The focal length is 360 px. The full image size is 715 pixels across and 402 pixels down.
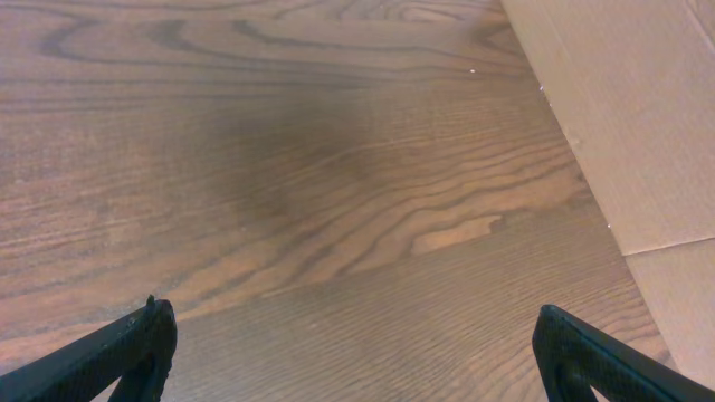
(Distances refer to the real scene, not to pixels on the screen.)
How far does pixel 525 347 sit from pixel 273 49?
40.5cm

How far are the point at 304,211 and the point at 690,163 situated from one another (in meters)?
0.406

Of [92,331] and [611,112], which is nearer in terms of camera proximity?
[92,331]

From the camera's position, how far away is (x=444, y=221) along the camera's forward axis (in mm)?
381

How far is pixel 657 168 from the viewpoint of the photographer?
40.4 centimetres

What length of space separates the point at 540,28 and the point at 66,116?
0.564m

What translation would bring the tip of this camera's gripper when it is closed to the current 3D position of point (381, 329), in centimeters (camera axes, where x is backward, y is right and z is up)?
(-22.8, 2.5, -8.2)

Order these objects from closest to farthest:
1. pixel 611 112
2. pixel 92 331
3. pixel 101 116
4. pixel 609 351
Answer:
pixel 609 351 → pixel 92 331 → pixel 101 116 → pixel 611 112

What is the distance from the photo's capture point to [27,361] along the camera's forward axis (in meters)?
0.243

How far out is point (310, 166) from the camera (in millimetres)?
356

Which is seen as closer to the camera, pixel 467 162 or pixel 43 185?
pixel 43 185

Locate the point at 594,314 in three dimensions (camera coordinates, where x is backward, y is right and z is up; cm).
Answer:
(-40.2, 27.0, -12.9)

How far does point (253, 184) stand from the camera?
13.07 inches

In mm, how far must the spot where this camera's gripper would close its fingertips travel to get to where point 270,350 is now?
223

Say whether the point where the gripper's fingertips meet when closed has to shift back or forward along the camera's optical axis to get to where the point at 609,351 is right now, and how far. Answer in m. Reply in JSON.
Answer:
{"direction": "back", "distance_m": 0.025}

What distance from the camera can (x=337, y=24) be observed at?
0.431 m

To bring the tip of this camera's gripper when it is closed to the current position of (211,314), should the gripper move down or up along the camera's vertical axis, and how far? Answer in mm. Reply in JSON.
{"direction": "down", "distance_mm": 56}

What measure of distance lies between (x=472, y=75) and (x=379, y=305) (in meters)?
0.324

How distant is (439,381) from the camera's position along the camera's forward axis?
1.059 ft

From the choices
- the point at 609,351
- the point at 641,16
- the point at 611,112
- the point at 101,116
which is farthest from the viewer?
the point at 611,112

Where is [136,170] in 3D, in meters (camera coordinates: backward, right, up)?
(-0.305, -0.184, 0.025)

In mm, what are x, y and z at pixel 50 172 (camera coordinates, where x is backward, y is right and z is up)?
(-284, -240, 21)

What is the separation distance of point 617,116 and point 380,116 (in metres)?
0.289

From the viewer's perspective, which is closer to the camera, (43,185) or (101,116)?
(43,185)

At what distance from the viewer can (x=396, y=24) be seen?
0.462m

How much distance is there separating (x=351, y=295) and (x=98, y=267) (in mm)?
201

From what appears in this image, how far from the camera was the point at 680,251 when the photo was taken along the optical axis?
39.8 centimetres
